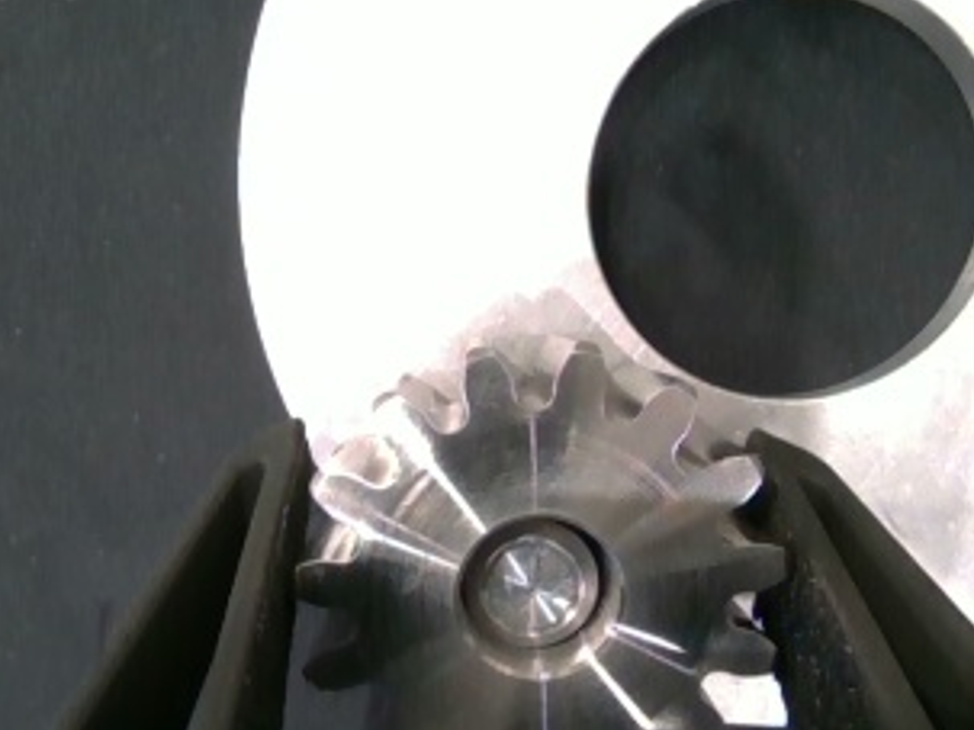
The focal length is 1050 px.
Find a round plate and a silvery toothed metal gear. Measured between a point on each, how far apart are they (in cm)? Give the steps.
Round plate: at (461, 24), depth ~ 12.6 cm
Silvery toothed metal gear: at (535, 567), depth ~ 10.2 cm
Offset in the image plane ~ 6.5 cm
Depth offset = 12.6 - 10.2 = 2.4 cm
Distance = sqrt(offset in the image plane**2 + depth offset**2) = sqrt(6.5**2 + 2.4**2) = 6.9 cm
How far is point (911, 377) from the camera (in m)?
0.131
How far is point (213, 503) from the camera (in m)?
0.102
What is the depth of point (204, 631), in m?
0.093
